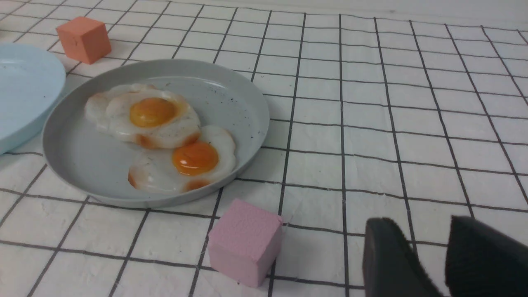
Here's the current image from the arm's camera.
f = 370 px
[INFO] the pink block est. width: 4.4 cm.
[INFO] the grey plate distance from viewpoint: 36.8 cm.
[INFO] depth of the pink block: 22.1 cm.
